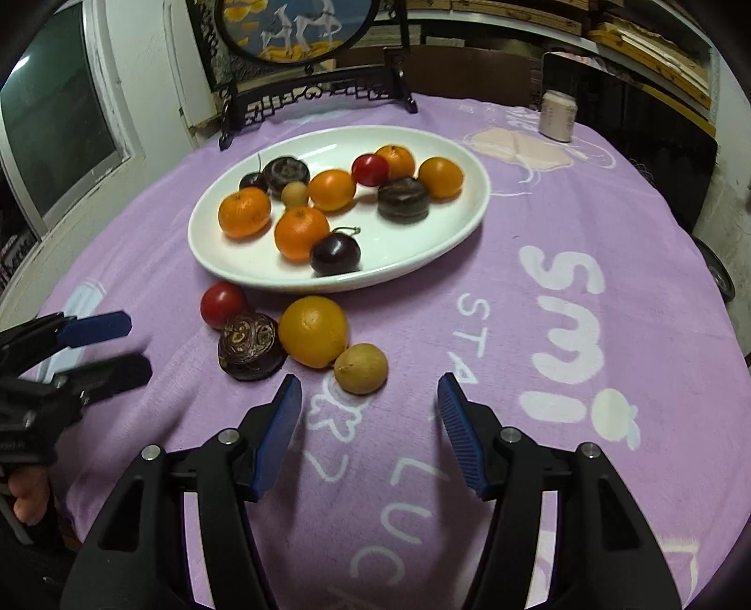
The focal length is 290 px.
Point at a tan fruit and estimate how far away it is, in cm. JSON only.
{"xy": [362, 368], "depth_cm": 12.7}
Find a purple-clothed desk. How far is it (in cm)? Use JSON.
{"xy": [586, 224], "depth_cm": 20.7}
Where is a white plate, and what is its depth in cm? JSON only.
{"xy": [451, 245], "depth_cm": 15.3}
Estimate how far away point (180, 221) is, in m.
0.267
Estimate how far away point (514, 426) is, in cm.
12.0
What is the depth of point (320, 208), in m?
0.219
